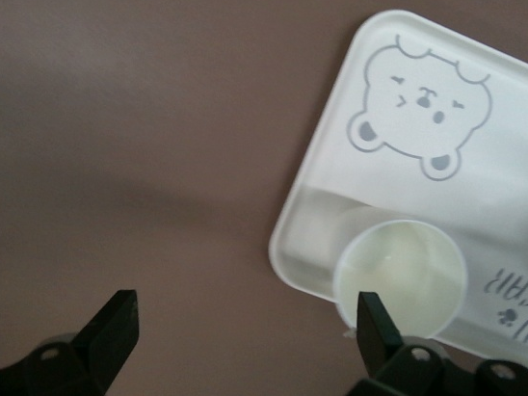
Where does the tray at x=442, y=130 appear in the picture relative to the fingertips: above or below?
above
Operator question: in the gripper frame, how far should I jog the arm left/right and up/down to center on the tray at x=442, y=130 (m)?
right 0.142 metres, then up 0.082 metres
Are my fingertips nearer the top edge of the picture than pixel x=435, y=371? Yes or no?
yes
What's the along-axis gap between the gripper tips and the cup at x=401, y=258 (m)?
~0.130 metres
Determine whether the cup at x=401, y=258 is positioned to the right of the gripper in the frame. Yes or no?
yes
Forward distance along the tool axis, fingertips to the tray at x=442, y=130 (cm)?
~13.0 centimetres
